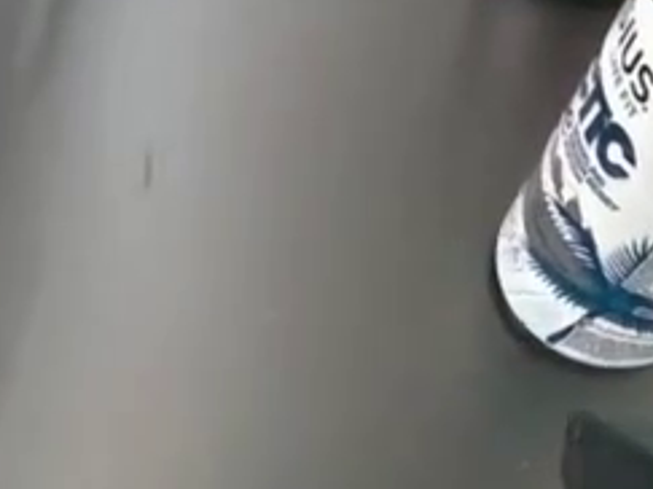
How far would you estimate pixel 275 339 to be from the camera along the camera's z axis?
232 millimetres

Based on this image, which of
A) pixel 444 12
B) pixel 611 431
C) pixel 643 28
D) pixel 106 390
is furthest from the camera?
pixel 444 12

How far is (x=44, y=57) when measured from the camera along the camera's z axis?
26.0 cm

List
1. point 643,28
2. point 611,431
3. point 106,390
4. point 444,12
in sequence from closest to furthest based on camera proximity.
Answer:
point 611,431, point 643,28, point 106,390, point 444,12

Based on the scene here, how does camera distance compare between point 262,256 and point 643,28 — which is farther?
point 262,256

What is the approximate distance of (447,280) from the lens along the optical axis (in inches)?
9.62

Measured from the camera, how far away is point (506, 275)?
234 millimetres

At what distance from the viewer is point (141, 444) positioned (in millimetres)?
217

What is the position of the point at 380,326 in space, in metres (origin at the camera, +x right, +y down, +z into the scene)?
(0.013, 0.022, 0.237)

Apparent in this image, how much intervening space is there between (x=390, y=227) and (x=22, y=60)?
0.122m

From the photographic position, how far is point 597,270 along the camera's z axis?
0.643 ft

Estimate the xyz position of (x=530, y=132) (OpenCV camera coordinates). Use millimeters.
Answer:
(57, -32, 266)

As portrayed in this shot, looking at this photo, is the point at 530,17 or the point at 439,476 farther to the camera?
the point at 530,17

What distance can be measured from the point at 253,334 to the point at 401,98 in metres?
0.086

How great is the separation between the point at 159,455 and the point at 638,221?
0.122 meters

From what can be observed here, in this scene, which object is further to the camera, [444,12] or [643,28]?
[444,12]

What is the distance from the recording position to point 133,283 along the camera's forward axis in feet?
0.767

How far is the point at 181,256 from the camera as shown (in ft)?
0.783

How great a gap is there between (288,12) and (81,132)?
2.95 inches

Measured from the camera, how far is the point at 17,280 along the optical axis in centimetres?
23.0

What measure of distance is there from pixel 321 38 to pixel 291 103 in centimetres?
2.5

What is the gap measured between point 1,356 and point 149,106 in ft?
0.282

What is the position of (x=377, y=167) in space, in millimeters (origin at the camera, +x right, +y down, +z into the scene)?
(13, -22, 256)
